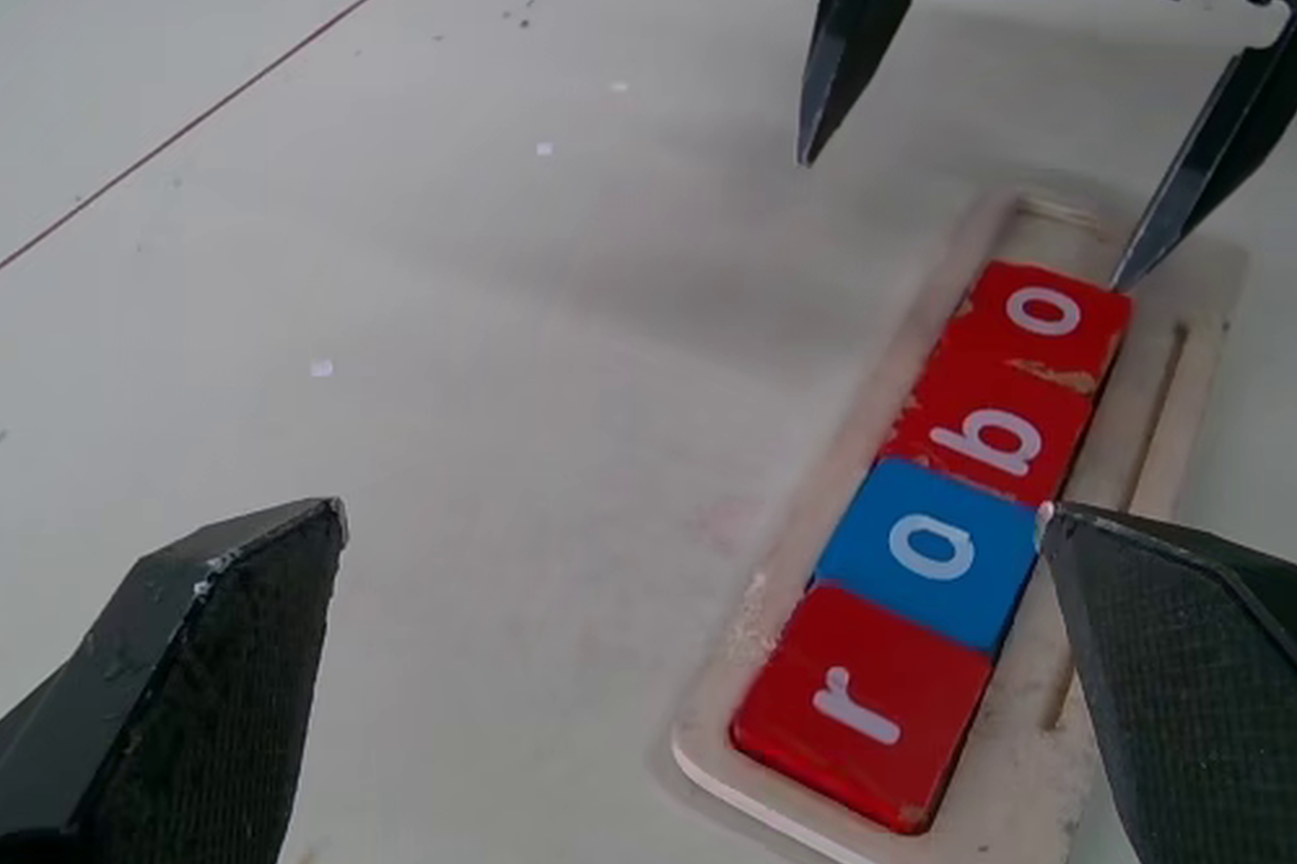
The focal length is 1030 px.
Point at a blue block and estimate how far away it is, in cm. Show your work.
Location: (929, 548)
Endpoints: (846, 512), (1023, 587)
Apparent size = √((1023 - 846)² + (587 - 512)²) = 192 px
Real size ≈ 3.2 cm
Depth = focal length × real size / apparent size = 1030 × 3.2 / 192 = 17.2 cm
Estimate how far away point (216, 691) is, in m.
0.073
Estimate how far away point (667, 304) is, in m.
0.238
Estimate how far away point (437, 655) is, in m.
0.182
